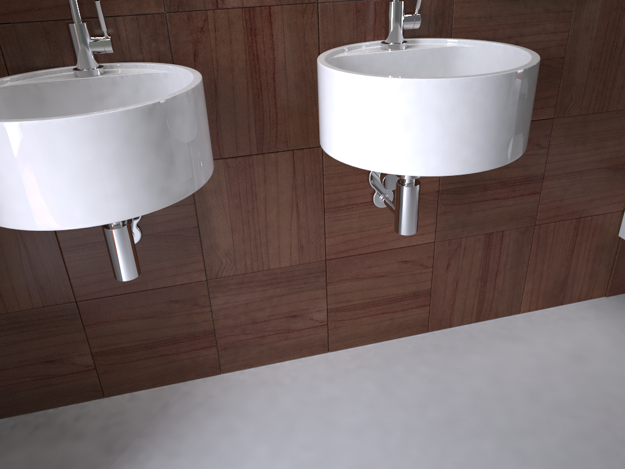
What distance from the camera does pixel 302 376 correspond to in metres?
1.51

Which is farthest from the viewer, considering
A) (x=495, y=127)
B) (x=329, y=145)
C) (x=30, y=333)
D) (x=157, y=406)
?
(x=157, y=406)

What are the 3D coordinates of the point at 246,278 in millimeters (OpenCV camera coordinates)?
(-171, 114, 1409)

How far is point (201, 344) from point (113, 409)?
280 mm

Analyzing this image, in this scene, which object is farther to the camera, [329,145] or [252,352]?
[252,352]

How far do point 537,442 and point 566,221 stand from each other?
25.7 inches

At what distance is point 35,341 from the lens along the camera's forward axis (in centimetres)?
134

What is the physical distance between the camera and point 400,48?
1.16 m

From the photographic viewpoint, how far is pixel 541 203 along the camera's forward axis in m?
1.54

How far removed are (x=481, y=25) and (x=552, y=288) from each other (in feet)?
2.87

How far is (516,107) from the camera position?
0.93 meters

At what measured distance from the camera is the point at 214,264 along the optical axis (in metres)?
1.37

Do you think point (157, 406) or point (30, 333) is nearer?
point (30, 333)

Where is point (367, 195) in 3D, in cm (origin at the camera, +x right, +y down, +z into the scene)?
(14, -10, 139)

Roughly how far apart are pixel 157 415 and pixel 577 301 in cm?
134

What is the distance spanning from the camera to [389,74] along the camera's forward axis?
117 cm

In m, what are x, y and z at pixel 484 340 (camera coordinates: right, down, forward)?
(0.52, 0.32, 1.62)

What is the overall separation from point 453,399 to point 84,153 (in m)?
1.09

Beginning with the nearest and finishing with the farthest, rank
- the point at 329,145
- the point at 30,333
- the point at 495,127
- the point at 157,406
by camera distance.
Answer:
the point at 495,127
the point at 329,145
the point at 30,333
the point at 157,406

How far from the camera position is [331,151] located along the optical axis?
3.39ft

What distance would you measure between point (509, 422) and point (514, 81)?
2.82 feet

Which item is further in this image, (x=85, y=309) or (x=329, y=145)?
(x=85, y=309)

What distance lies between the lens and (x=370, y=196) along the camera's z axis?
1392 mm
